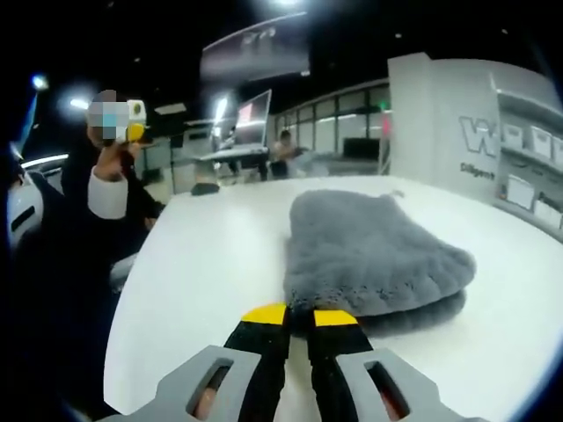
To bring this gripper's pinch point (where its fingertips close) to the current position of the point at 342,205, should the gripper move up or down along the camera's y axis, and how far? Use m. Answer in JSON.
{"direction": "up", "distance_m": 0.071}

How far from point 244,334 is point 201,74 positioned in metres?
1.11

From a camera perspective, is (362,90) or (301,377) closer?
(301,377)

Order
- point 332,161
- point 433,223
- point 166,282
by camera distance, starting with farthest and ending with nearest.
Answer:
point 332,161
point 433,223
point 166,282

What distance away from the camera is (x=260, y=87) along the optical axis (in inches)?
24.69

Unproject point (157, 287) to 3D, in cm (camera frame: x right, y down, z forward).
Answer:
(-15.3, 7.9, 15.9)

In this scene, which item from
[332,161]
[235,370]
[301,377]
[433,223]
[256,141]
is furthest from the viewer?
[332,161]

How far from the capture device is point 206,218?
1.195 ft

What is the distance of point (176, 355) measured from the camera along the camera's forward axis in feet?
0.30

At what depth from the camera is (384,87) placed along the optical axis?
256.5 cm

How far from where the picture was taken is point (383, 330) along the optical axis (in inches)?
4.64

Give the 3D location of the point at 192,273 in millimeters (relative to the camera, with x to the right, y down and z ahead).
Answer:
(-120, 66, 192)

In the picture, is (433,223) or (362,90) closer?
(433,223)

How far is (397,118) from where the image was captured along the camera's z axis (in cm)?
202.4

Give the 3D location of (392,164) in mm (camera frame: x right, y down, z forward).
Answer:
(1416, -762, 2314)

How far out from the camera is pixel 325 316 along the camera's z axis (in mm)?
89

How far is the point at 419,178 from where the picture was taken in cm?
197.0

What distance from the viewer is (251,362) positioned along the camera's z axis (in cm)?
5.1

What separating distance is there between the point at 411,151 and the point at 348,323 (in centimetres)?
261.6

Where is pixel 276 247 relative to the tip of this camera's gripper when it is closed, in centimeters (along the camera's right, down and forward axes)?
(-3.4, -1.5, 12.9)

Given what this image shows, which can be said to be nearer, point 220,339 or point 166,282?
point 220,339

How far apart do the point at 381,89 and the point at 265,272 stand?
393.1cm

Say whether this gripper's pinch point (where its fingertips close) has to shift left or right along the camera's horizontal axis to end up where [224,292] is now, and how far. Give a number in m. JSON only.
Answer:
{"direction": "left", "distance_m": 0.081}

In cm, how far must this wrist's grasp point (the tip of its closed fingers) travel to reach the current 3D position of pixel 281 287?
5.8

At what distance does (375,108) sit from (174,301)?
3983mm

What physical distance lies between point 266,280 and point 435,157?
8.046 feet

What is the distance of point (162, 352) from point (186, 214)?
356 millimetres
